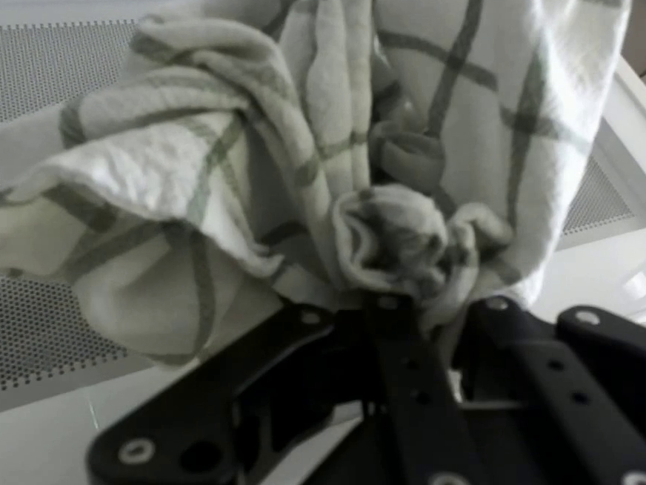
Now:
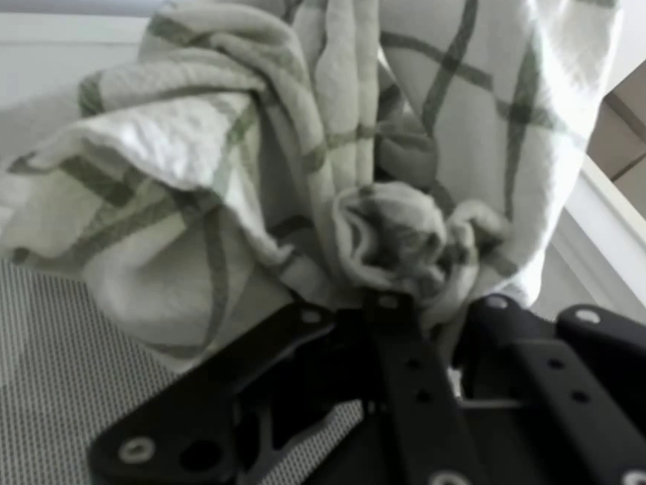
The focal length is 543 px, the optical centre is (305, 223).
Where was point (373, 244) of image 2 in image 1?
moved
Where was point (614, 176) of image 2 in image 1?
[645, 71]
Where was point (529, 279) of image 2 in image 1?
moved
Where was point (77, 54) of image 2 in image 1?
out of view
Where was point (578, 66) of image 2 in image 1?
moved
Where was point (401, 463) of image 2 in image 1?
on the gripper
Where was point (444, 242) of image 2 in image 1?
moved
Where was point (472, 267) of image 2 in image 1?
moved
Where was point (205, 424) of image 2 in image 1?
on the gripper
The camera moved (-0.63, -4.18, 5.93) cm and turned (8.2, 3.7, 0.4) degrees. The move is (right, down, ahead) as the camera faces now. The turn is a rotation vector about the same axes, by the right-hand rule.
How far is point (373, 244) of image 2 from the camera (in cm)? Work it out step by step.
Match in image 1: it moved, so can't triangulate
Estimated depth ≈ 13.3 cm
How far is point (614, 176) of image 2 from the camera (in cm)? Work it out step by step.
Match in image 1: (645, 71)
Lens distortion: small
With the camera's turn undone = (645, 71) rotated by (-8.2, -3.7, -0.4) degrees = (589, 154)
Parallax in x = 589 − 614 = -25 px
Pixels from centre = 589 − 305 = 284 px
Depth = (focal length × move right − pixels from centre × move ahead) / parallax = (543 × (-0.63) − 284 × 5.93) / (-25) = (-342.09 − 1684.12) / (-25) = -2026.21 / (-25) = 81.0 cm
